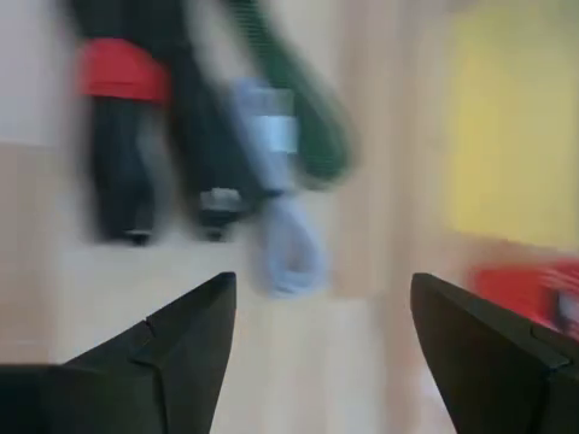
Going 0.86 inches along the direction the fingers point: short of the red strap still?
Yep.
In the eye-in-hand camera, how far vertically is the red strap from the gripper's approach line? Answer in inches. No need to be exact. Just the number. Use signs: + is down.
-2
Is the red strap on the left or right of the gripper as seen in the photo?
left
